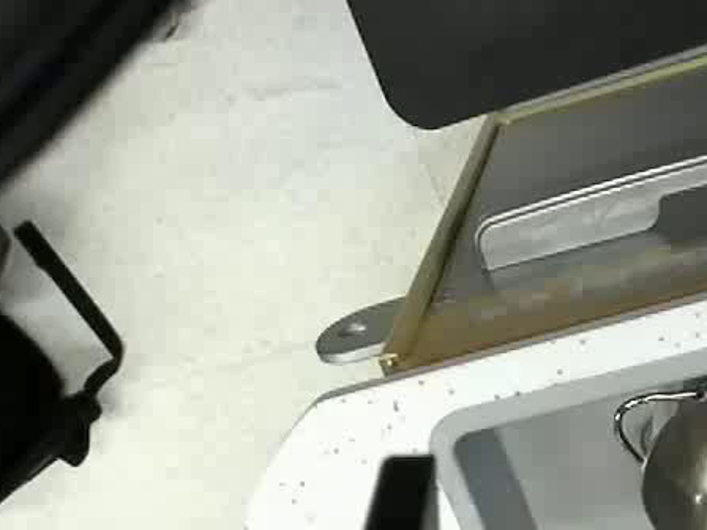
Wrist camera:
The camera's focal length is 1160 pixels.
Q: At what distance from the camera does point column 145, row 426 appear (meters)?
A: 1.47 meters
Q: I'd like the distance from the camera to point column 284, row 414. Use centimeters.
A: 142 centimeters
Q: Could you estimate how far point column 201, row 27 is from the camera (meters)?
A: 1.25 meters
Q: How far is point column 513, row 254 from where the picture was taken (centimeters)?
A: 76 centimeters
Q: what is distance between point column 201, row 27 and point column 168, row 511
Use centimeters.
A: 62 centimeters
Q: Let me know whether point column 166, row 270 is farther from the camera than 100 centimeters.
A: yes
